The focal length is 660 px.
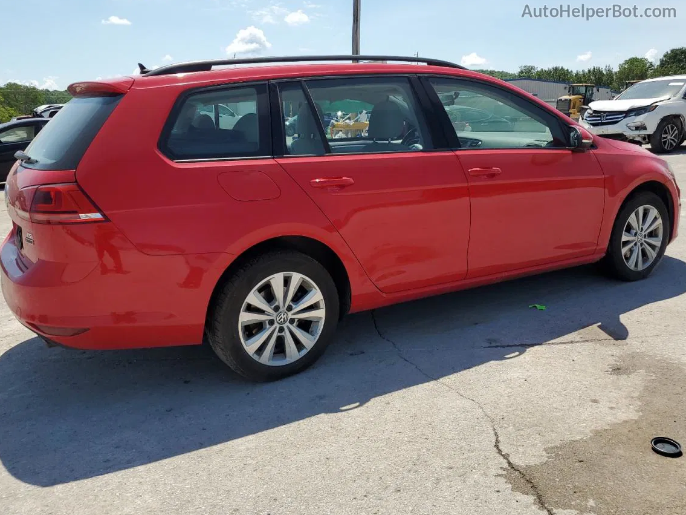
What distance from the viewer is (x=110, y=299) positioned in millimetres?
3250

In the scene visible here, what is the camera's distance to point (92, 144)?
324cm

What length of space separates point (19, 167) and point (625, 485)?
3.45 m

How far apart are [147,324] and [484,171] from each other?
2.30 metres

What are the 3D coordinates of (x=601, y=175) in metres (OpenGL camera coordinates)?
(1.90, 0.60, -4.92)

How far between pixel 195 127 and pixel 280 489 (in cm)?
186

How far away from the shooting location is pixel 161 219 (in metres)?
3.25

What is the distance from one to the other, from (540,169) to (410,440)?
232cm

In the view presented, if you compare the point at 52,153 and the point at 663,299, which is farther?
the point at 663,299

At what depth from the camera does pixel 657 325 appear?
14.7 ft

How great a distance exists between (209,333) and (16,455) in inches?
42.8

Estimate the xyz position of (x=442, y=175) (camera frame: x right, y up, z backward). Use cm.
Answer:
(62, 51, -411)

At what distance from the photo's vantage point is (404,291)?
417cm

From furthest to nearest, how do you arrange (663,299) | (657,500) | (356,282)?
1. (663,299)
2. (356,282)
3. (657,500)

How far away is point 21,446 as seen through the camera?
10.2 ft

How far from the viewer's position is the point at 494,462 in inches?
114

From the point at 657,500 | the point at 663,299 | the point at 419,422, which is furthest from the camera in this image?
the point at 663,299

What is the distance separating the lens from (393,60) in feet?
14.1

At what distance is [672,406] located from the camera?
11.0ft

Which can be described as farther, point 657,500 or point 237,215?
point 237,215

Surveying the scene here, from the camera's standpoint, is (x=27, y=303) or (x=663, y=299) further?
(x=663, y=299)

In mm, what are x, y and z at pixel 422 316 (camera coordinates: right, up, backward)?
(576, -423, -4796)

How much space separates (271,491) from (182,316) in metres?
1.09
